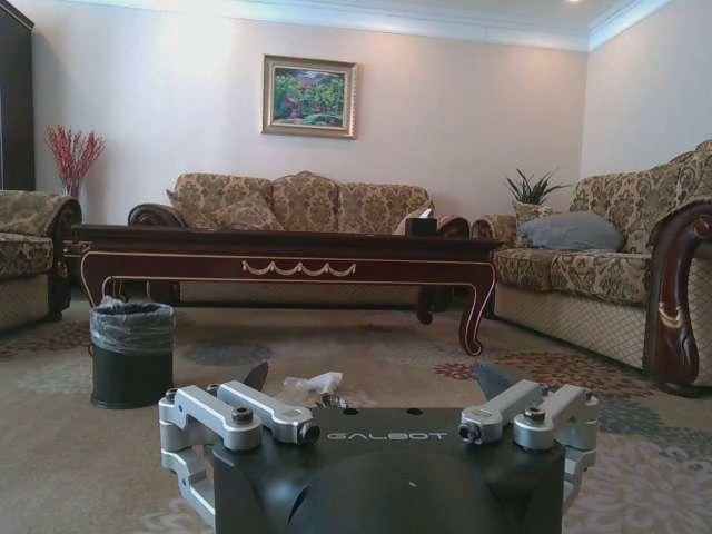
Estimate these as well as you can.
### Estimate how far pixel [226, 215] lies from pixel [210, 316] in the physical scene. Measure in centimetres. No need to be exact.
94

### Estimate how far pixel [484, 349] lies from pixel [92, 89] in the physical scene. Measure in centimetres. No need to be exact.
359

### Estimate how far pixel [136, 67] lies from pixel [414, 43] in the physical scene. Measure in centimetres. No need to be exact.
236

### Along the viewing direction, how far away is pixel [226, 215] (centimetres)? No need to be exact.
324

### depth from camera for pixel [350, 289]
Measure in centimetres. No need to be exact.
296

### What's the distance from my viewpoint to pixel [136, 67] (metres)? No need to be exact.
3.53

